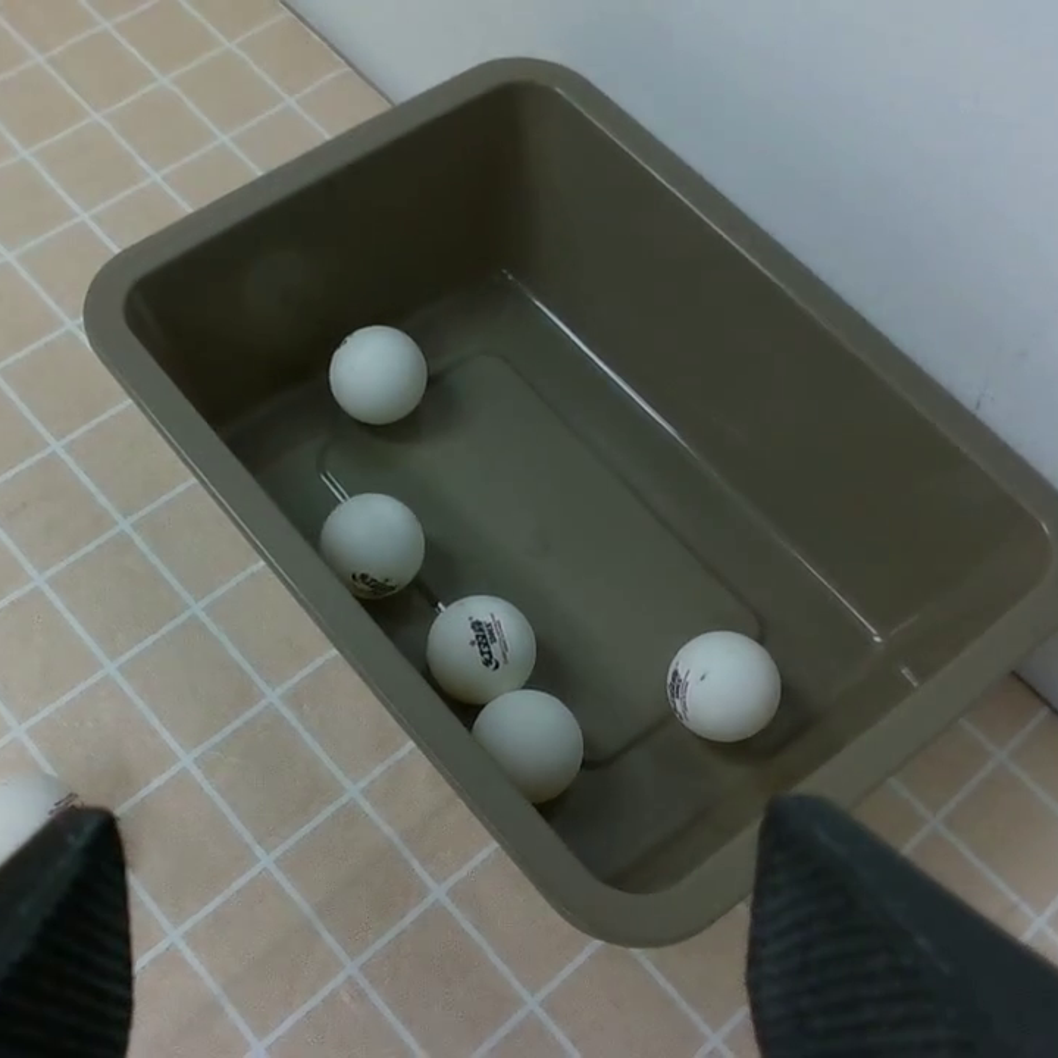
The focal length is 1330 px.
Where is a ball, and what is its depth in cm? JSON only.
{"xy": [720, 678], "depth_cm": 46.9}
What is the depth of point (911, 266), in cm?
45.8
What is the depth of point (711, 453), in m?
0.55
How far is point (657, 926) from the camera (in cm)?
37.4
